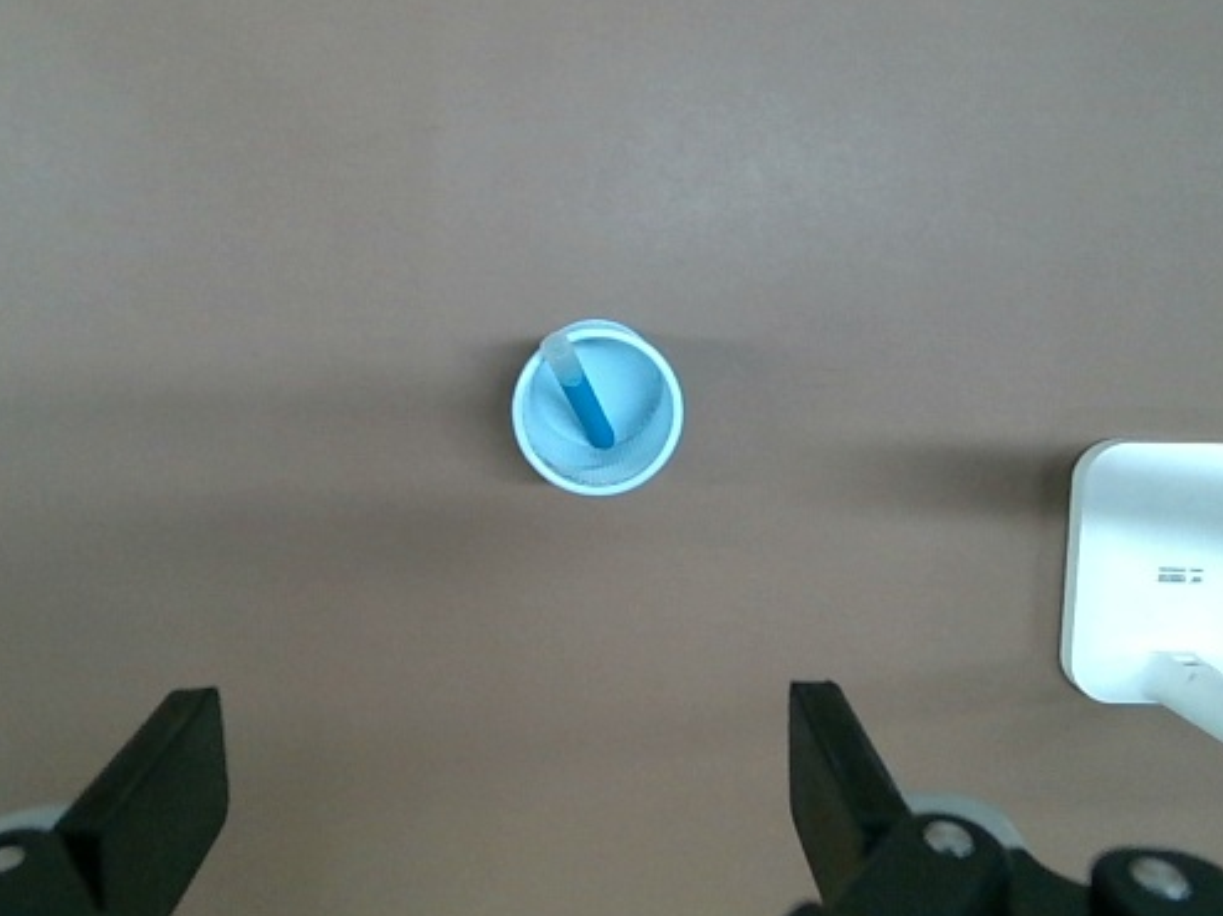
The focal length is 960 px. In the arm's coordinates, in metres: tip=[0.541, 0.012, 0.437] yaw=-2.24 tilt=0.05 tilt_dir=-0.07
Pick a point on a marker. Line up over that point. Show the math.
Marker: pixel (585, 399)
Going straight down, the gripper lands at: (563, 397)
Offset right in the image ≈ 0.013 m
Offset up in the image ≈ -0.001 m
Image right, in the arm's axes = (cos(yaw), sin(yaw)) = (cos(-2.24), sin(-2.24)) = (-0.620, -0.784)
Image up, in the arm's axes = (-sin(yaw), cos(yaw)) = (0.784, -0.620)
Move = offset right · image right + offset up · image up = 0.013 · (-0.620, -0.784) + (-0.001) · (0.784, -0.620) = (-0.009, -0.010) m
Target = tip + move = (0.541, 0.012) + (-0.009, -0.010) = (0.532, 0.002) m
Length of the move = √((-0.009)² + (-0.010)²) = 0.013 m
Lined up before moving (within 0.02 m)? 0.013 < 0.02, so yes
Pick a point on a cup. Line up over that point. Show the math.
Cup: pixel (642, 456)
Going straight down, the gripper lands at: (563, 397)
Offset right in the image ≈ 0.044 m
Offset up in the image ≈ -0.028 m
Image right, in the arm's axes = (cos(yaw), sin(yaw)) = (cos(-2.24), sin(-2.24)) = (-0.620, -0.784)
Image up, in the arm's axes = (-sin(yaw), cos(yaw)) = (0.784, -0.620)
Move = offset right · image right + offset up · image up = 0.044 · (-0.620, -0.784) + (-0.028) · (0.784, -0.620) = (-0.049, -0.017) m
Target = tip + move = (0.541, 0.012) + (-0.049, -0.017) = (0.492, -0.005) m
Length of the move = √((-0.049)² + (-0.017)²) = 0.052 m
Lined up before moving (within 0.02 m)? 0.052 ≥ 0.02, so no
